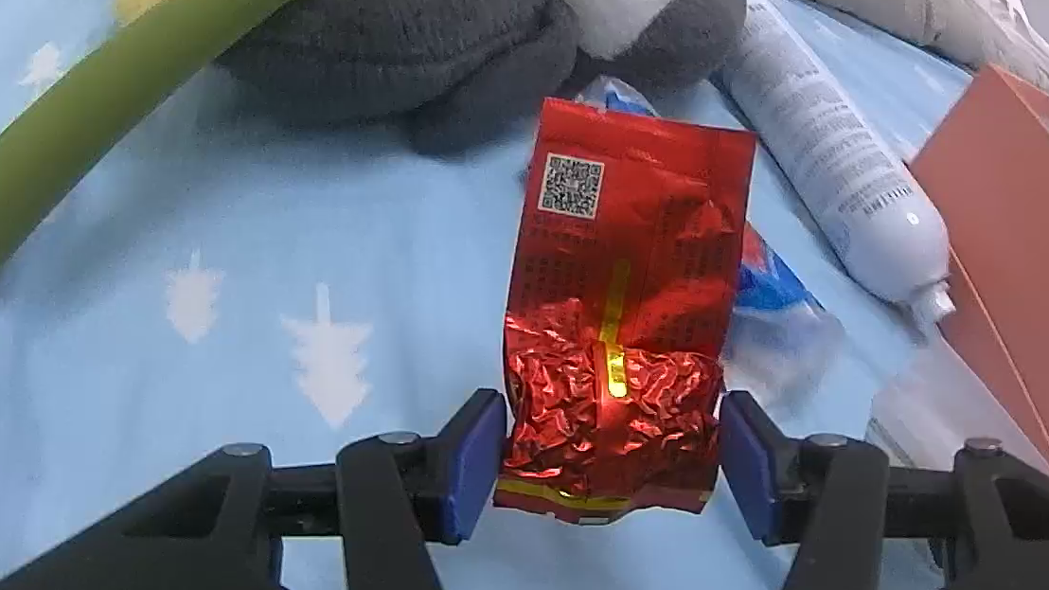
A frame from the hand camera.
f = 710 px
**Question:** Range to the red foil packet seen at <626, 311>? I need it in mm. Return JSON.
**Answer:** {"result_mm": 160}

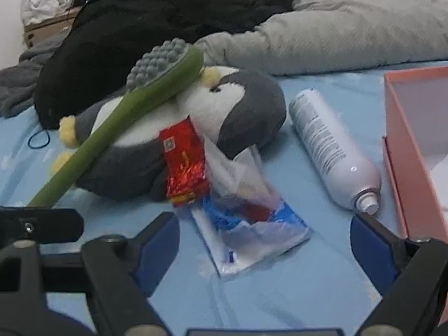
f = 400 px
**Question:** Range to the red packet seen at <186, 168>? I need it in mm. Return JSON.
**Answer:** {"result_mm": 459}

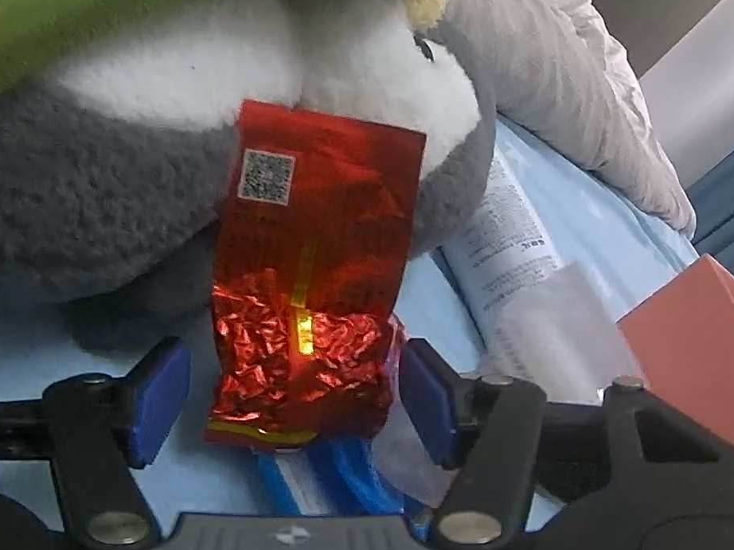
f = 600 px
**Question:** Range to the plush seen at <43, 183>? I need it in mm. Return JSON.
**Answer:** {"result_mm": 109}

